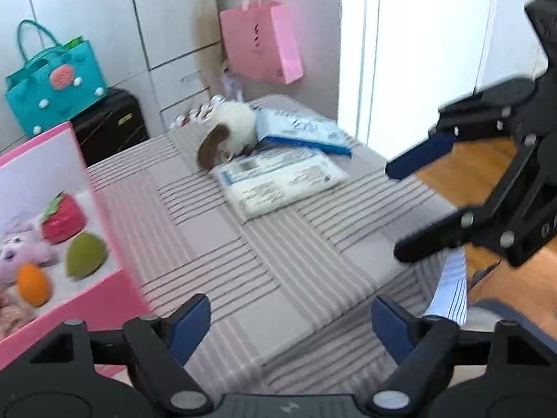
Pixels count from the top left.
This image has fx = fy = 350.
Please, the length of the white tissue pack seen at (271, 180)?
Options: 69 millimeters | 134 millimeters
-> 134 millimeters
depth check: the teal bag seen at (60, 82) vs the white tissue pack seen at (271, 180), which is farther
Options: the white tissue pack | the teal bag
-> the teal bag
What depth would a depth sensor at the camera report for the black suitcase seen at (112, 126)?
Options: 615 millimeters | 931 millimeters
-> 931 millimeters
Tell me how far into the scene the pink paper bag seen at (261, 44) sits, measured from the camera.
Options: 493 millimeters | 2080 millimeters | 240 millimeters | 1012 millimeters
-> 1012 millimeters
